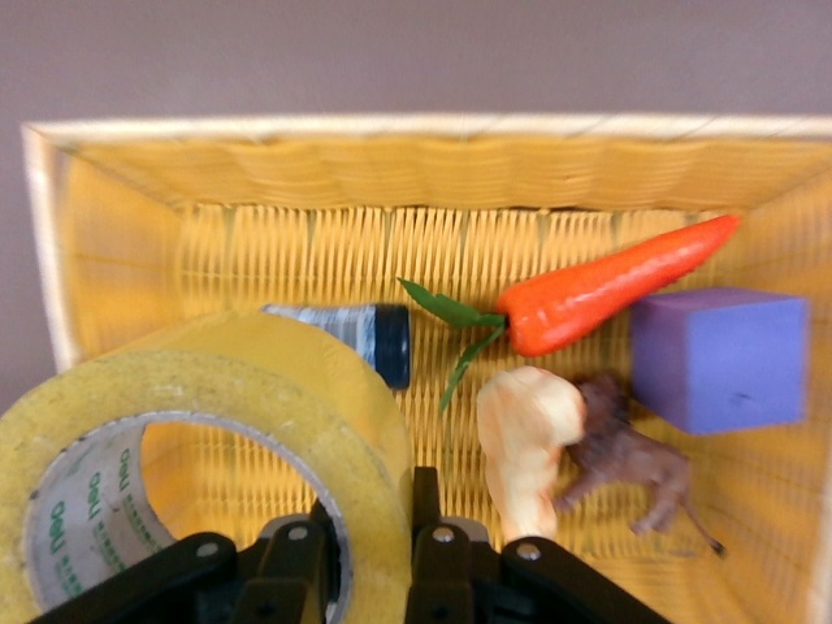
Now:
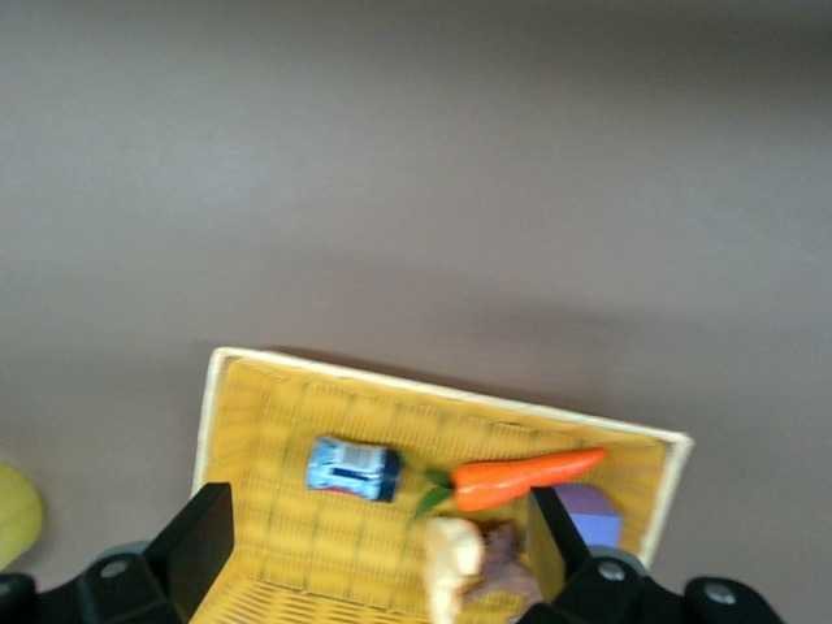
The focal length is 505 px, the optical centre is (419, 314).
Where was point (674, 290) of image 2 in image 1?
out of view
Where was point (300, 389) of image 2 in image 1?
[221, 223]
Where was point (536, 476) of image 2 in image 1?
[634, 275]
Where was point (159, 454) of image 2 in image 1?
[35, 386]
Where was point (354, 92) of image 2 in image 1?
out of view
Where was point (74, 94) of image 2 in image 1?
out of view
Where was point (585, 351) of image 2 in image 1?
[669, 63]
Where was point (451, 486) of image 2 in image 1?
[500, 324]
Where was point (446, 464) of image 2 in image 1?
[482, 299]
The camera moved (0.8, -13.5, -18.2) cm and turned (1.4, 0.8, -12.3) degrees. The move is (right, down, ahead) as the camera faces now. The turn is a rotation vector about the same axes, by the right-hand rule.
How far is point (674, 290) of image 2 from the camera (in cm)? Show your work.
Match in image 1: out of view, so can't triangulate
Depth ~ 45.6 cm
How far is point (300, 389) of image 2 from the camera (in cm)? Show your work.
Match in image 1: (221, 223)
Lens distortion: small
With the camera's turn undone = (221, 223) rotated by (-1.4, -0.8, 12.3) degrees = (237, 194)
Shift in y = 194 - 389 = -195 px
Pixels from centre = 194 - 314 = -120 px
Depth = (focal length * move down - pixels from centre * move ahead) / shift = (505 * (-13.5) - (-120) * (-18.2)) / (-195) = (-6817.5 - 2184) / (-195) = -9001.5 / (-195) = 46.2 cm
